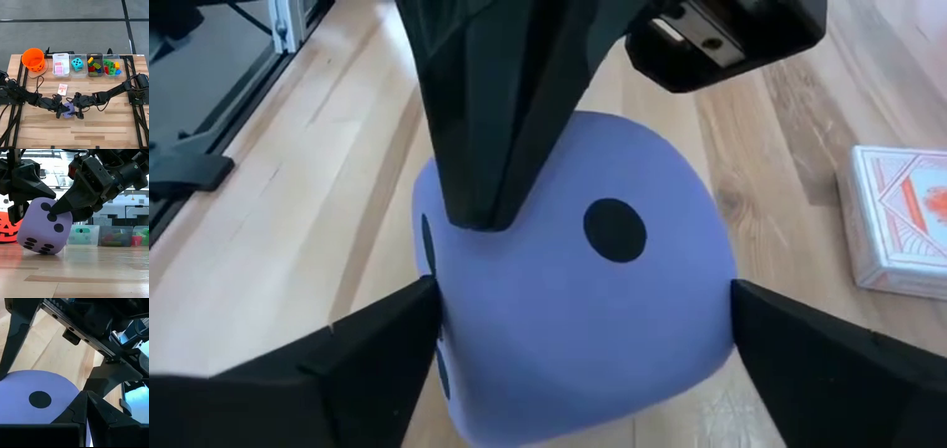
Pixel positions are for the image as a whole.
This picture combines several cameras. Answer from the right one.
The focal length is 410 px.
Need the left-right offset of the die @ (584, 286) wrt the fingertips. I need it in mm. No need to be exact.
left 2 mm

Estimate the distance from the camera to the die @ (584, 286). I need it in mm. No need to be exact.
~94 mm

